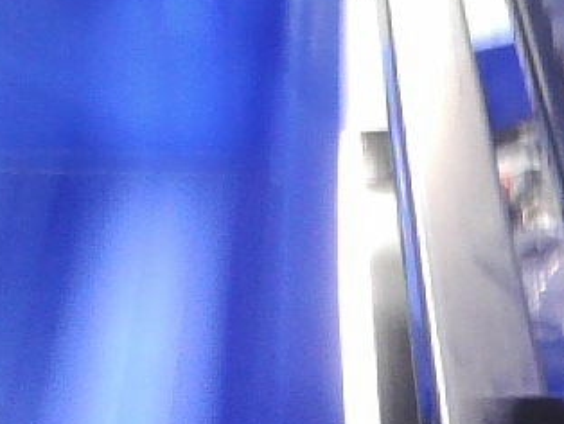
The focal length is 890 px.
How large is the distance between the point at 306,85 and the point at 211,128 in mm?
167

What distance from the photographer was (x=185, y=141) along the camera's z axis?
15.88 inches

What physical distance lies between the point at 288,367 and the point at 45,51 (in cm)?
23.8

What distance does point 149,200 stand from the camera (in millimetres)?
399

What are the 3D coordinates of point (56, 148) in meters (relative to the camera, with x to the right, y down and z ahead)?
(-0.104, -0.030, 0.406)

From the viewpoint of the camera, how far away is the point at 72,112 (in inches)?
15.54

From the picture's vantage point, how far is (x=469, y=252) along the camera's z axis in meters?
0.382

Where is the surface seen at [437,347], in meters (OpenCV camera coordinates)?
(0.059, 0.052, 0.346)

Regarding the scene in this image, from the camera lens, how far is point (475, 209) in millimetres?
400

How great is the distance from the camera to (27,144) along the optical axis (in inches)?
15.99

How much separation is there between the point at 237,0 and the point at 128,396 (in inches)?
6.28

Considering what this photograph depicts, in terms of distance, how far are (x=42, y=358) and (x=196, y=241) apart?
8.3 cm

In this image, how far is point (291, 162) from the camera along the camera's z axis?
22.3 centimetres

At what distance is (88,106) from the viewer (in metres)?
0.392

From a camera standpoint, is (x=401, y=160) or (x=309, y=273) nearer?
(x=309, y=273)

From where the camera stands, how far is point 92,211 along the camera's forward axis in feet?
1.294

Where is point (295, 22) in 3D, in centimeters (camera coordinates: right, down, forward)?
(0.4, -5.5, 26.1)

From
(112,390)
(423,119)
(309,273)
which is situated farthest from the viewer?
(423,119)

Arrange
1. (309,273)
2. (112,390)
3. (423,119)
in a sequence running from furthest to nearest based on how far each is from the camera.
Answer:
(423,119), (112,390), (309,273)

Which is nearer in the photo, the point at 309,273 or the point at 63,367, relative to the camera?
the point at 309,273

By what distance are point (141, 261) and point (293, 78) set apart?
0.161 metres

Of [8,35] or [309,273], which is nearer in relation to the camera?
[309,273]

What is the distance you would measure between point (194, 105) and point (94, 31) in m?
0.055
